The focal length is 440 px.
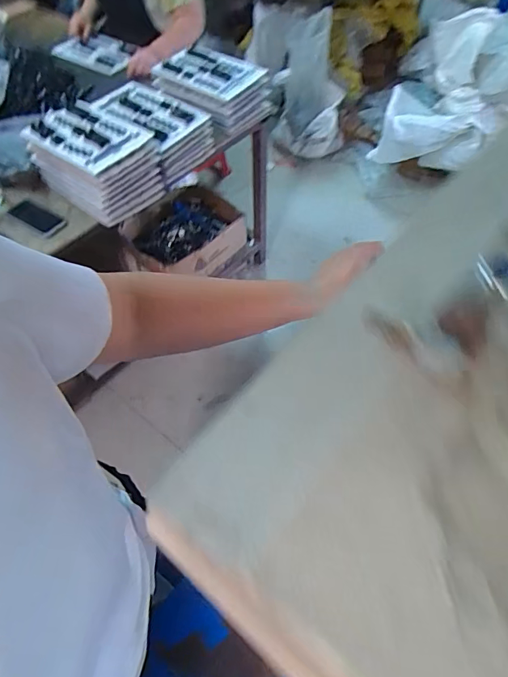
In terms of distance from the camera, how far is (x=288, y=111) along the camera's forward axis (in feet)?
8.150

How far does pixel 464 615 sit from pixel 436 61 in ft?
8.455

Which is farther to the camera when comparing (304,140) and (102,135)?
(304,140)

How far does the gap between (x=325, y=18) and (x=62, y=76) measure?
4.113ft

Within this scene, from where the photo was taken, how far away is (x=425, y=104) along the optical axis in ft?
7.686

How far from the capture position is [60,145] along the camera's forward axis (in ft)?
3.624

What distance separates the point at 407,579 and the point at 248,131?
1561mm

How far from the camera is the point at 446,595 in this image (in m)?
0.097

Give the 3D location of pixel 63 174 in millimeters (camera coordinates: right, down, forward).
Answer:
(-496, -426, 1149)

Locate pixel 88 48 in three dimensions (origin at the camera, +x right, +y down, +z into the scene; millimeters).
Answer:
(-648, -1134, 1726)

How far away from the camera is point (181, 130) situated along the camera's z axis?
1.216 m

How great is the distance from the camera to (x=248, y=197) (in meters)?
1.916

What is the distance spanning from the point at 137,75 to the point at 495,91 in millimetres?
1657

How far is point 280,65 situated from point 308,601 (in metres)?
2.855

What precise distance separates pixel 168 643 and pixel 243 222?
1575 mm

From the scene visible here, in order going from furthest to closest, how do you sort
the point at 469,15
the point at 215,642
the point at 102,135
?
the point at 469,15 → the point at 102,135 → the point at 215,642

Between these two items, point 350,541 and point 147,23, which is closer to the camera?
point 350,541

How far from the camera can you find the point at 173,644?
0.452 meters

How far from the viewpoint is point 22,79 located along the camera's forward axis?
1513mm

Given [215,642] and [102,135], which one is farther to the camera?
[102,135]

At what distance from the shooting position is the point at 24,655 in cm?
21.4

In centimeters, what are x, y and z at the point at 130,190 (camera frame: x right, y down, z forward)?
(-32.0, -38.3, 114.0)

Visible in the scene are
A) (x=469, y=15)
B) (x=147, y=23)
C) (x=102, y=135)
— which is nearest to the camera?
(x=102, y=135)
